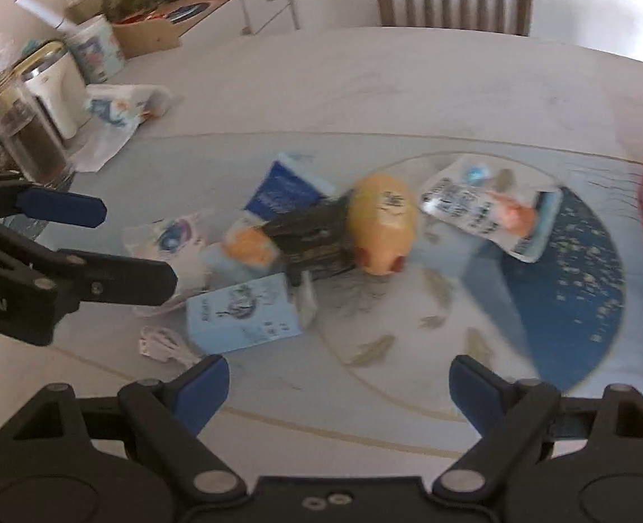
The estimated depth of the orange plush toy @ x=387, y=222 from the camera is 26.9 centimetres.
When the dark blue carton @ x=282, y=189 and the crumpled bag @ x=119, y=116 are compared by distance to the camera, the closer is the dark blue carton.
Measured in 3D, the distance from the light blue box @ x=241, y=315 to the dark blue carton @ x=282, y=189 is 9.6 centimetres.
In this image, the depth of the white sachet @ x=468, y=205 is roughly 30.9 centimetres.
The distance between the lens and the tissue pack @ x=169, y=240 is 29.6 centimetres.
Of the black pouch @ x=314, y=240 and the spot at pixel x=398, y=389, the camera is farther from the black pouch @ x=314, y=240.
